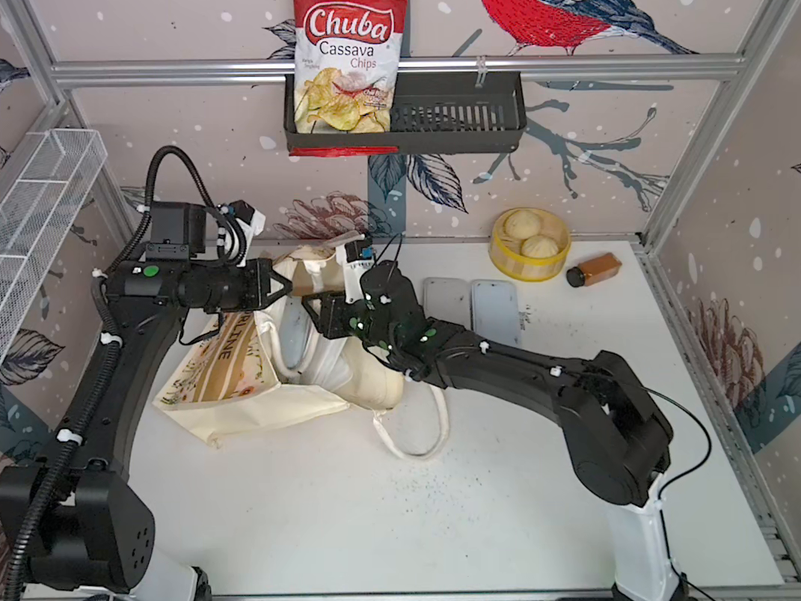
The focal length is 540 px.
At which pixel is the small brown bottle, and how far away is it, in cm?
(606, 267), 114.3 cm
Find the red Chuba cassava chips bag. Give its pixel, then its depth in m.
(351, 31), 0.845 m
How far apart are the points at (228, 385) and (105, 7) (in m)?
0.65
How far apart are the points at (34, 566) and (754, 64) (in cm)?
121.8
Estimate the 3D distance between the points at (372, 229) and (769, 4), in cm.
80.4
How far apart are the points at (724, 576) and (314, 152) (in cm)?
91.2
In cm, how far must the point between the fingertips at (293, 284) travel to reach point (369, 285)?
13.8
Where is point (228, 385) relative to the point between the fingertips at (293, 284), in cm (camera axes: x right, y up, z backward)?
-9.7, -14.8, -0.5
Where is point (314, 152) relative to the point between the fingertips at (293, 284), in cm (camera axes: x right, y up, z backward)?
1.7, 23.0, -14.7
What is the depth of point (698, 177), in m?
1.11
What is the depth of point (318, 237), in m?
1.26
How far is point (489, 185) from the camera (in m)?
1.18
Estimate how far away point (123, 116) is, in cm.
102.8
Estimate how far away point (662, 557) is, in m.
0.61
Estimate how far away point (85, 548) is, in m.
0.45
